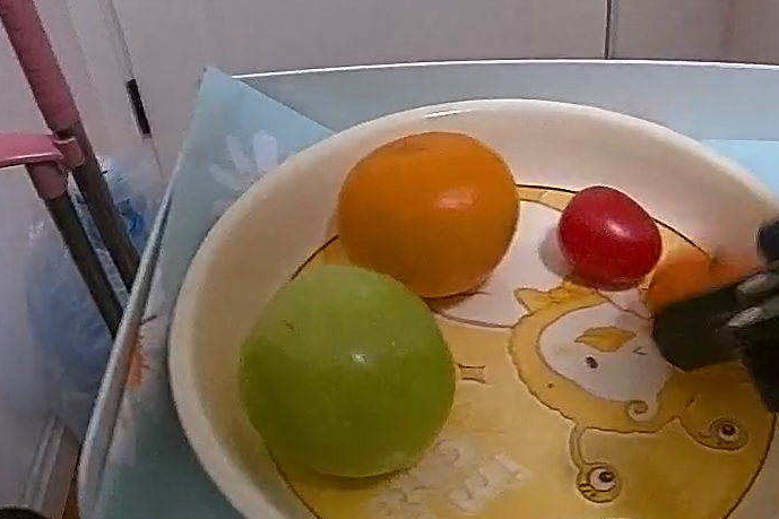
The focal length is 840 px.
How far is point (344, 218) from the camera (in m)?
0.258
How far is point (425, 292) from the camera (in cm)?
25.9
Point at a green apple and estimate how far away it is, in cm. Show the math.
Position in the image: (346, 369)
Endpoints: (265, 306), (426, 453)
Span in pixels = √((426 − 265)² + (453 − 306)²) = 218 px
True span ≈ 5.7 cm
Depth = focal length × true span ÷ span in pixels = 840 × 5.7 ÷ 218 = 22.0 cm
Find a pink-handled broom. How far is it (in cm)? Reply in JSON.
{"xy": [28, 68], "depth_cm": 42.5}
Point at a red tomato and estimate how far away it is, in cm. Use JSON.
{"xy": [608, 234], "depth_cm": 25.6}
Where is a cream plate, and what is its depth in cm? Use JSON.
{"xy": [227, 397], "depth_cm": 23.6}
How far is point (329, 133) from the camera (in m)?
0.332
